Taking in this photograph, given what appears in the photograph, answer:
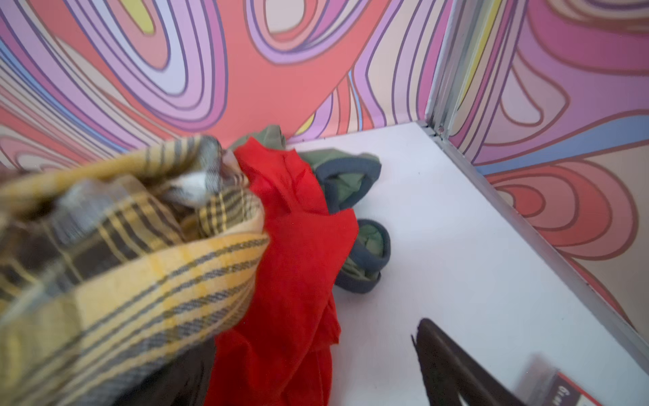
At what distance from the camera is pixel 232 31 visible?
331mm

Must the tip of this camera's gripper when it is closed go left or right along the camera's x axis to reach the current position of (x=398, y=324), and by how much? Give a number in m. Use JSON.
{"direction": "right", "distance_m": 0.076}

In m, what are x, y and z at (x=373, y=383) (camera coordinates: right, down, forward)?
(0.047, 0.132, 0.175)

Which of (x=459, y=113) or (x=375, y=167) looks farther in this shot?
(x=459, y=113)

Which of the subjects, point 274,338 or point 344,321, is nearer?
point 274,338

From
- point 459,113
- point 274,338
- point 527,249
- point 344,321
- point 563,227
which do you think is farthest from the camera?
point 459,113

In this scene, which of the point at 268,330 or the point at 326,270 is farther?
the point at 326,270

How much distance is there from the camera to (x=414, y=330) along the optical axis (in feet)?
0.642

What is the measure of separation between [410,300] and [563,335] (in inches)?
4.59

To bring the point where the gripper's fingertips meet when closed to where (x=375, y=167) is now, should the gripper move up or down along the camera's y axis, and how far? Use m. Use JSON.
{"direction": "up", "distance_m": 0.085}

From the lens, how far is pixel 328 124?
0.432 metres

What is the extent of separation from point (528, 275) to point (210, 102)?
474 millimetres

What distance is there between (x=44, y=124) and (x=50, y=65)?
10.4 cm

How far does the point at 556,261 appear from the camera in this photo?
0.265m

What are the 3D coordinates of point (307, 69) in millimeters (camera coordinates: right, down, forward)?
(-9, -203, 372)

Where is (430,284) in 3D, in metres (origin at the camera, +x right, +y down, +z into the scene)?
(0.114, 0.076, 0.219)

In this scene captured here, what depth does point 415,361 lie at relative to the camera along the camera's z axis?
18.2 centimetres

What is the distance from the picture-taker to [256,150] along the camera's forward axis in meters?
0.255

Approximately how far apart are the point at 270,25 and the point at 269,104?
0.348 feet

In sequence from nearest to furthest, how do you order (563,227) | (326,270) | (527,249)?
(326,270)
(527,249)
(563,227)

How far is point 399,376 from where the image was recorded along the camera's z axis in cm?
17.6

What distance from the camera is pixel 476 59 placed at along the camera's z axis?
357 millimetres

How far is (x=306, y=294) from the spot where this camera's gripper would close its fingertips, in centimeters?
6.4

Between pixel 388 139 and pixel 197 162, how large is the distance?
30.3 cm

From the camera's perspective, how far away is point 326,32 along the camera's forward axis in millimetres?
346

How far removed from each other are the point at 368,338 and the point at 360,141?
0.287 m

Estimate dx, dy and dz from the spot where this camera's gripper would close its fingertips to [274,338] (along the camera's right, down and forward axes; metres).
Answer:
(-0.023, 0.029, 0.046)
